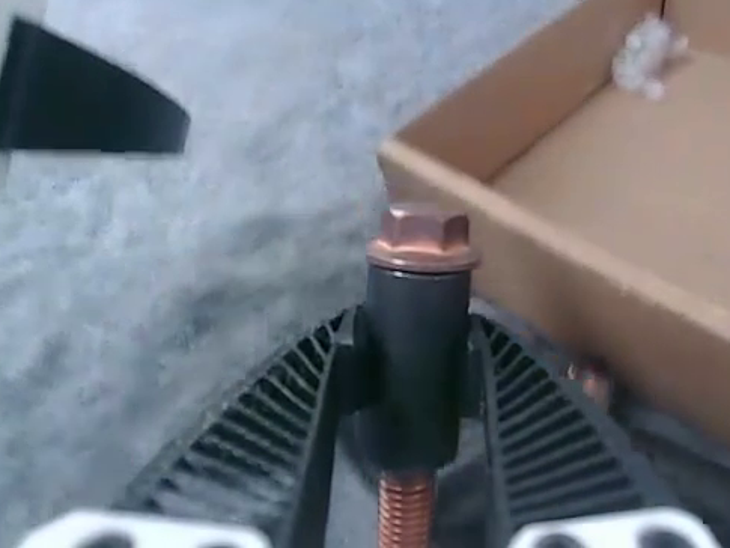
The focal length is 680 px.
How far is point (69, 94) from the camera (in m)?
0.123
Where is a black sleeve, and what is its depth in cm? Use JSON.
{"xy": [411, 353], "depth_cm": 11.3}
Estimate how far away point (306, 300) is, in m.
0.188
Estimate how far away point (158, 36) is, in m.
0.376
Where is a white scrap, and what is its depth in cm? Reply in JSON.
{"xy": [647, 57], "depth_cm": 25.0}
